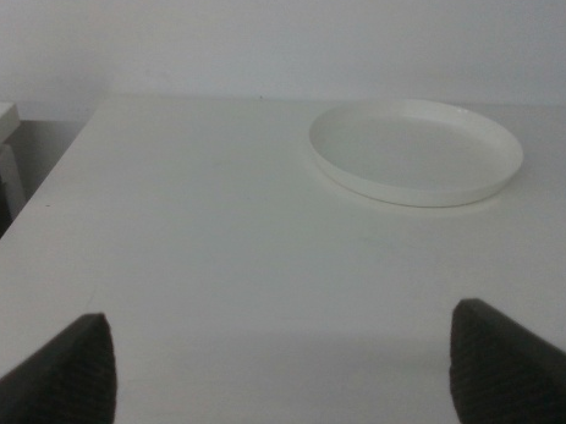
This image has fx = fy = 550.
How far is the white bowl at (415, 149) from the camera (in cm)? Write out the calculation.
Physical span ≈ 17.9 cm
Edge pixels: (316, 153), (522, 153)
Span in the image = 522 - 316 = 206 px
Depth = focal length * physical span / span in the image = 550 * 17.9 / 206 = 47.8 cm
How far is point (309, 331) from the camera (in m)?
0.322
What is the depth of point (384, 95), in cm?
61.7
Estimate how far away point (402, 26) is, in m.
0.574
